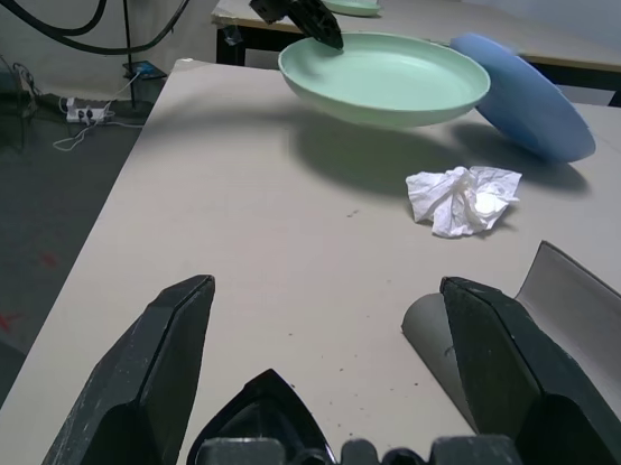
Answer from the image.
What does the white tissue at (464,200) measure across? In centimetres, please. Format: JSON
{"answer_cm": 5.4}
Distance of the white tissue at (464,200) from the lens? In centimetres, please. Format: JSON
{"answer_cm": 34.5}
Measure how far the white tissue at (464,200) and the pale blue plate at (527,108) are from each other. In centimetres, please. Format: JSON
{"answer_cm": 14.4}
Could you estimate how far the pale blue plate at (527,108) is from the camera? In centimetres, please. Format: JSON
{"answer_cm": 41.2}
